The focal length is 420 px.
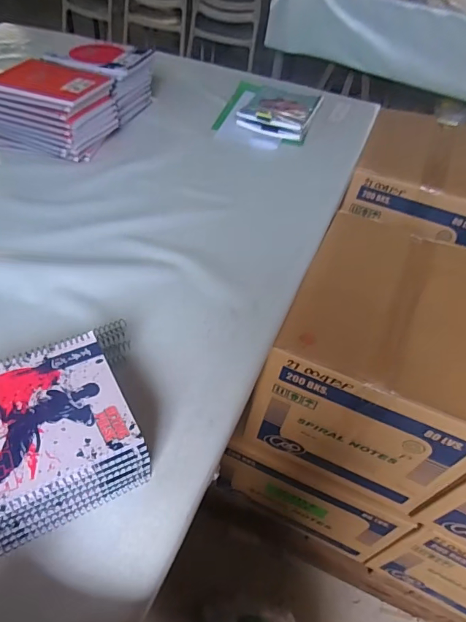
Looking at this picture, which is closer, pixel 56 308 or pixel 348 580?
pixel 56 308

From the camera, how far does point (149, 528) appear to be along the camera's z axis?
1.230 feet

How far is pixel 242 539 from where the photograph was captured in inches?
42.79

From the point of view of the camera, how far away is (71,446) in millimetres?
352

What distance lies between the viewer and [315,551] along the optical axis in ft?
3.412

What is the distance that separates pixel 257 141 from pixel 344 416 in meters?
0.636

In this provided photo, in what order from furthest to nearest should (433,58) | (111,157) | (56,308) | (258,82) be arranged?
(433,58) → (258,82) → (111,157) → (56,308)

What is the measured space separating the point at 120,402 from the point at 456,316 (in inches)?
21.49

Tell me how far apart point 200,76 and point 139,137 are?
401 mm

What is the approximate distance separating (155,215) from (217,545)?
868 mm

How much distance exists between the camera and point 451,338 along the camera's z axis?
25.65 inches

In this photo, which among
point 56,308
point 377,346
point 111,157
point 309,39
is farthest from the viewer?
point 309,39

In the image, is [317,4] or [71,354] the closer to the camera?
[71,354]

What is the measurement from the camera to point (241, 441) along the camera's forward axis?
2.712 feet

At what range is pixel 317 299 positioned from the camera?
70.6cm

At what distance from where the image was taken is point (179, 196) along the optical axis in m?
0.775

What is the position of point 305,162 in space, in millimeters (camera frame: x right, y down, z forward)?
(143, -293, 886)

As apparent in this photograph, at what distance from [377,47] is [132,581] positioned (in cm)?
259.9

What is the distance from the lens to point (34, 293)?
0.570m

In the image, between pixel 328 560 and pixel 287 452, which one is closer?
pixel 287 452

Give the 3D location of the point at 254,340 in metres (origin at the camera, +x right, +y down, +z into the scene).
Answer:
(0.027, 0.041, 0.551)

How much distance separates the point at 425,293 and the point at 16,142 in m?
0.815

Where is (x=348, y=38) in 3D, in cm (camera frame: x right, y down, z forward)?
(57.7, -136.8, 232.6)
